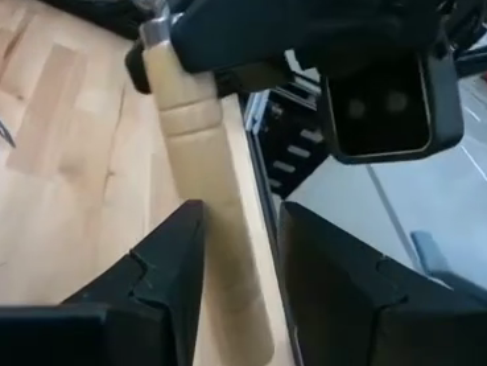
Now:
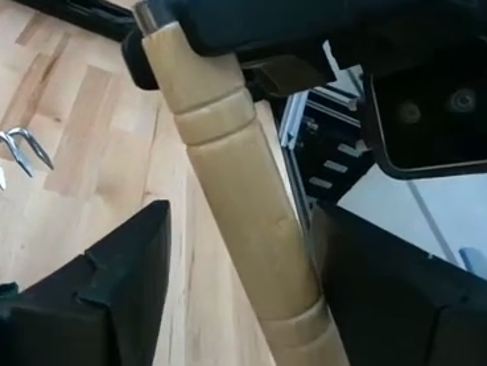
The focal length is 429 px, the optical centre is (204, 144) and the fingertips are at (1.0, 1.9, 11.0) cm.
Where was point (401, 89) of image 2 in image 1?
[350, 90]
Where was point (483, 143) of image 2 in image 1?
[412, 136]
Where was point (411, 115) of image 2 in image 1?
[357, 111]
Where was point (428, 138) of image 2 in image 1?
[370, 130]
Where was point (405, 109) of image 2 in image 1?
[353, 105]
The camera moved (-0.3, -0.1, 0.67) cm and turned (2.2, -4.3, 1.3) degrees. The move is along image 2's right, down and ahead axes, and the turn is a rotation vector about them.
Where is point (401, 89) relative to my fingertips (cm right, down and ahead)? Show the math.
Match in image 1: (350, 90)
Lens distortion: small
With the camera's turn undone = (350, 90) rotated by (-2.2, 4.3, -1.3) degrees = (385, 102)
Disparity in x = 385 - 401 = -16 px
Pixels from centre = 385 - 204 = 181 px
Depth = (focal length · move right - pixels from centre · move ahead) / disparity = (429 · (-0.3) - 181 · 0.67) / (-16) = (-128.7 - 121.27) / (-16) = -249.97 / (-16) = 15.6 cm
Right of the camera = (x - centre x) · depth / focal length = (401 - 204) · 15.6 / 429 = 7.2 cm
Down from the camera = (y - centre y) · depth / focal length = (89 - 144) · 15.6 / 429 = -2.0 cm
From the fingertips = (right, down, depth) - fingertips = (7.2, -2.0, 15.6) - (1.0, 1.9, 11.0) = (6.2, -3.9, 4.6) cm
Between the fingers? no
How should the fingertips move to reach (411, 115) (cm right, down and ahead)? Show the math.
Match in image 1: (357, 111)
Lens distortion: small
With the camera's turn undone = (357, 111) rotated by (-2.2, 4.3, -1.3) degrees = (393, 123)
Disparity in x = 393 - 411 = -18 px
Pixels from centre = 393 - 204 = 189 px
Depth = (focal length · move right - pixels from centre · move ahead) / disparity = (429 · (-0.3) - 189 · 0.67) / (-18) = (-128.7 - 126.63) / (-18) = -255.33 / (-18) = 14.2 cm
Right of the camera = (x - centre x) · depth / focal length = (411 - 204) · 14.2 / 429 = 6.9 cm
Down from the camera = (y - centre y) · depth / focal length = (115 - 144) · 14.2 / 429 = -1.0 cm
From the fingertips = (right, down, depth) - fingertips = (6.9, -1.0, 14.2) - (1.0, 1.9, 11.0) = (5.9, -2.9, 3.2) cm
Between the fingers? no
